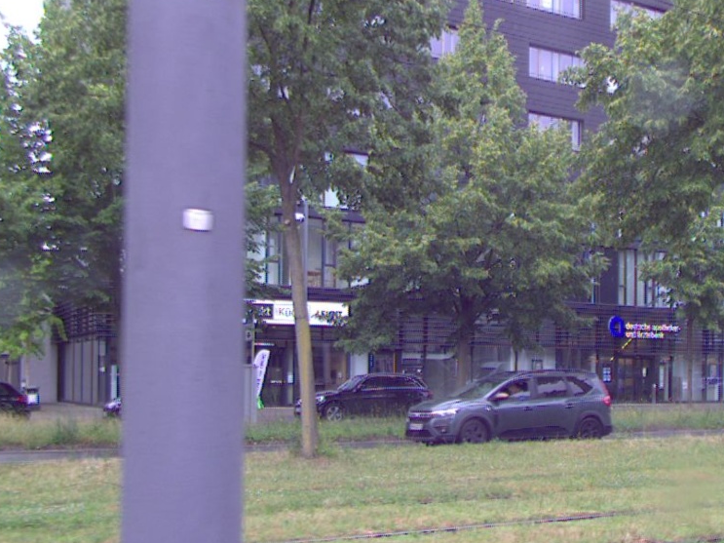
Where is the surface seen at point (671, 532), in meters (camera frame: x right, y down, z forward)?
(2.65, 2.13, 7.88)

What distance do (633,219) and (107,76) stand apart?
689 inches

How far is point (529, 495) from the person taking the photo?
32.9 feet

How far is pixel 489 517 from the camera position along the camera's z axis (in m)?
8.84

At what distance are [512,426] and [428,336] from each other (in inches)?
1018

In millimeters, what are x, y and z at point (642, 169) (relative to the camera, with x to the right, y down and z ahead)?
(6477, -2260, 21884)

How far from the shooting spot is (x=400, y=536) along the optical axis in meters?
7.82

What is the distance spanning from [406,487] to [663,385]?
143 feet

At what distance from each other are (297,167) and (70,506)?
22.2 ft

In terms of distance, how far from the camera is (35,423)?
2096 cm

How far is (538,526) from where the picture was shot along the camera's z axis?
26.7 ft

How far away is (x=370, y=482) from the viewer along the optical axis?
38.6 feet

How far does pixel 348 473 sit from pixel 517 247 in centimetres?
1499

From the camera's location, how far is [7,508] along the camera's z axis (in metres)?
9.45

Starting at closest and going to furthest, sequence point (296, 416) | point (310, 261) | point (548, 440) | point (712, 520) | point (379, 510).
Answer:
point (712, 520)
point (379, 510)
point (296, 416)
point (548, 440)
point (310, 261)

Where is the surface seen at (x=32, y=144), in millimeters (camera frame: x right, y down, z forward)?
(-8380, -3062, 25714)

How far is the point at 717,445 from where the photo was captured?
1679 centimetres

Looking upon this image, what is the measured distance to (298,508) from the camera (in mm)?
9308

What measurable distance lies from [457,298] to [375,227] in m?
3.39

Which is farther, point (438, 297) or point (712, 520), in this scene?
point (438, 297)

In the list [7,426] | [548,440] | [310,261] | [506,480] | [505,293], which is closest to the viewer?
[506,480]

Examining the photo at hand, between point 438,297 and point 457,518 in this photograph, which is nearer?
point 457,518

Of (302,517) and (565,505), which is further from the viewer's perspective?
(565,505)
